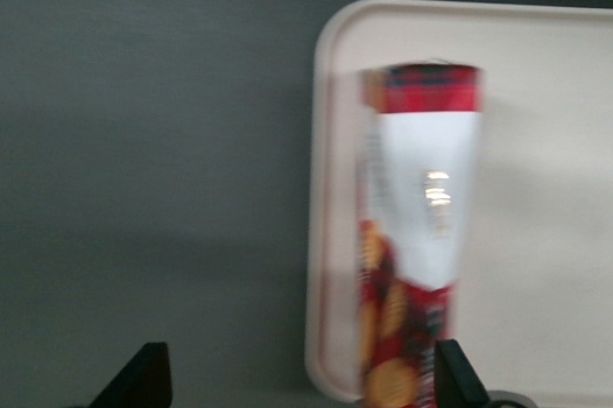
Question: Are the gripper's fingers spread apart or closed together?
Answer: The gripper is open, with its two black fingers spread apart.

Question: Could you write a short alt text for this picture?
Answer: A blurry red and white package with a tartan pattern lies in a cream tray on a dark grey surface, with black gripper fingers at the bottom edge.

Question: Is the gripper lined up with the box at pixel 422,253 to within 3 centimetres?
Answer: no

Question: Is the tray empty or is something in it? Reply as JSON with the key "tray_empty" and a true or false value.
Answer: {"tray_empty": false}

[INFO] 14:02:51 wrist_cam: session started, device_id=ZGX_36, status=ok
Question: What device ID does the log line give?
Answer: ZGX_36

